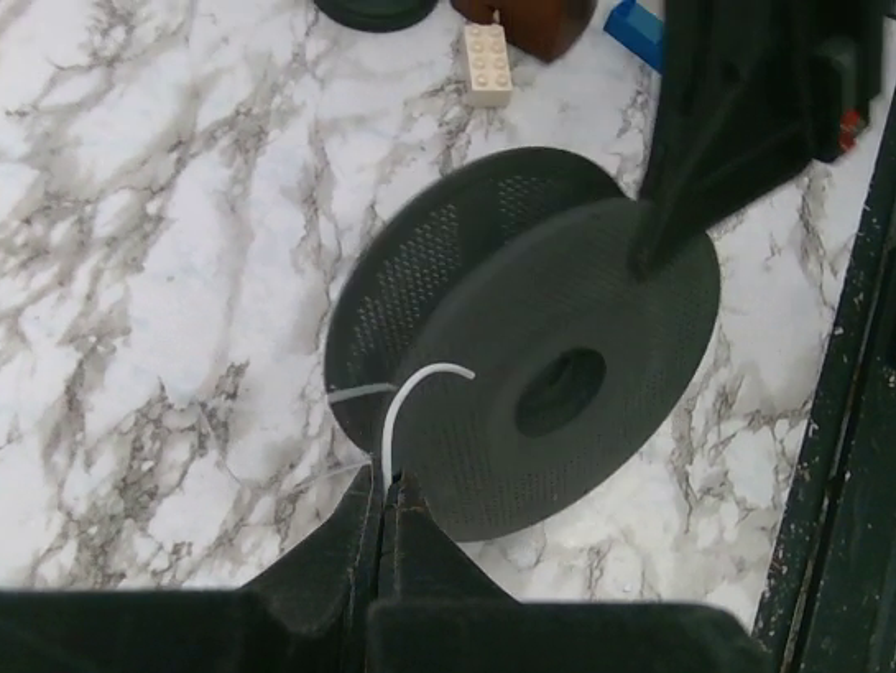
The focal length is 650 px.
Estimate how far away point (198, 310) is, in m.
0.439
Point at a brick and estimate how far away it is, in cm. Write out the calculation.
Position in the image: (487, 63)
Edges: (467, 62), (508, 59)
Size in pixels = sqrt((508 - 467)^2 + (62 - 59)^2) = 41 px
True size ≈ 3.2 cm
Depth = focal length * true size / size in pixels = 650 * 3.2 / 41 = 50.7 cm
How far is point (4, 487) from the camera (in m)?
0.393
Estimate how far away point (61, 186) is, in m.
0.455
